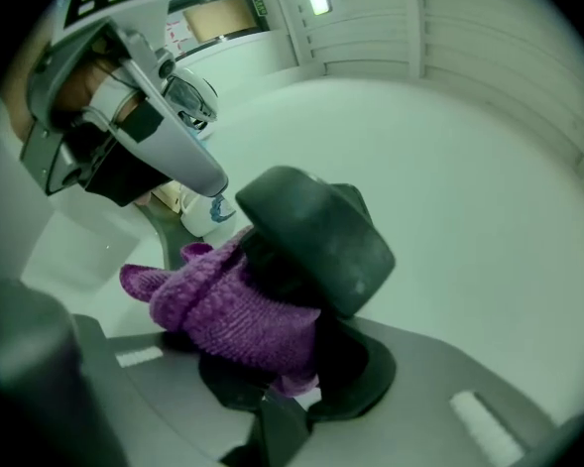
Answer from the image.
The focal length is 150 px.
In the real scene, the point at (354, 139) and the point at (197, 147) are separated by 41 centimeters, point to point.
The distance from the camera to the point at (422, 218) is 18 centimeters.
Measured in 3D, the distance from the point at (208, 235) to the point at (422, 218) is 40 centimeters.
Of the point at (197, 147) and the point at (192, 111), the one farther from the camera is the point at (192, 111).
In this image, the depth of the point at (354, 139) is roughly 34 centimeters.
